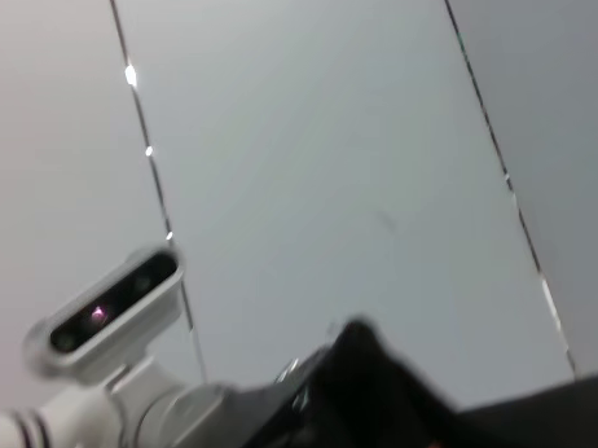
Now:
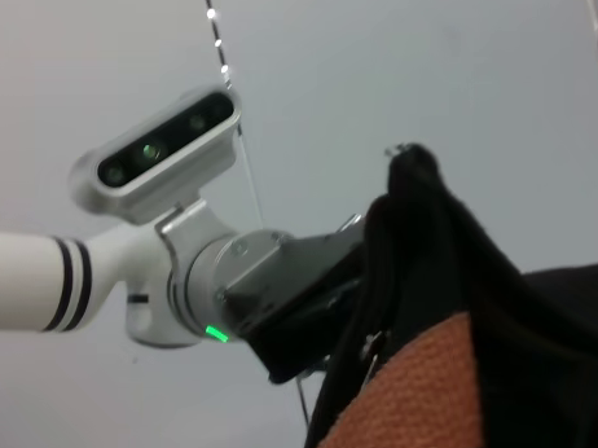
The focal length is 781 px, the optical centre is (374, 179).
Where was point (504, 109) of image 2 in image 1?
[439, 283]
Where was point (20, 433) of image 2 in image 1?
out of view
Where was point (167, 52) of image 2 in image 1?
[119, 243]
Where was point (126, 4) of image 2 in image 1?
[81, 200]
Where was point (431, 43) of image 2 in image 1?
[369, 224]
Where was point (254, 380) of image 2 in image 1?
out of view
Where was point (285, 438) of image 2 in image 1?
out of view
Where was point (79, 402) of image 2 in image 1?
out of view
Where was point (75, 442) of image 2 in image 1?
out of view
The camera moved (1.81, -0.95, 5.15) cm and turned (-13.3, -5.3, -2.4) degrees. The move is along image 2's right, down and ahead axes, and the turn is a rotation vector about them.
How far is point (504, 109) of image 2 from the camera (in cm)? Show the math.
Match in image 1: (439, 283)
Lens distortion: small
With the camera's turn undone = (439, 283) rotated by (13.3, 5.3, 2.4) degrees = (512, 105)
Shift in x = 512 − 504 = 8 px, too small to triangulate
Depth by eye ≈ 84.8 cm
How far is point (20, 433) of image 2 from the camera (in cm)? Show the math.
Match in image 1: out of view, so can't triangulate
Depth by eye ≈ 73.1 cm
